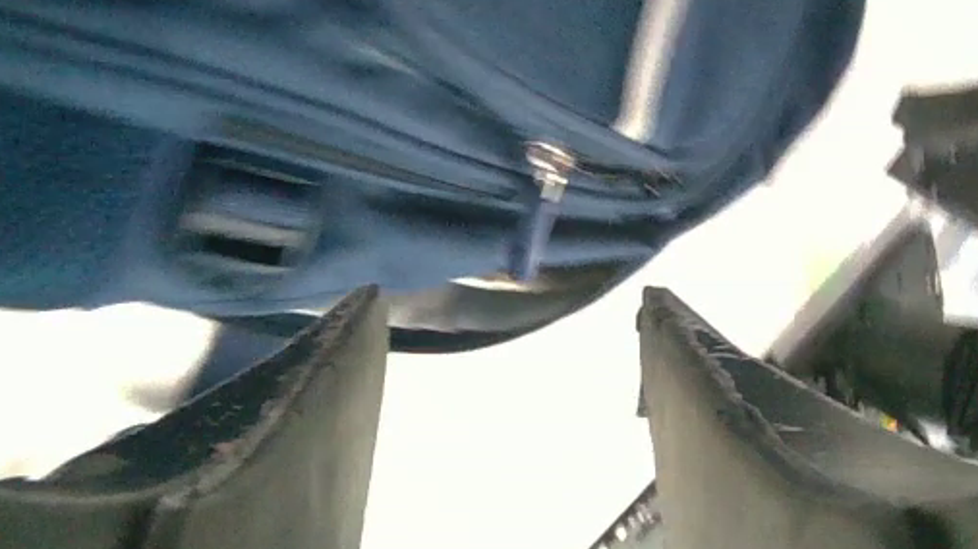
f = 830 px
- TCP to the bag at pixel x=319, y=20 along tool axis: 6 cm
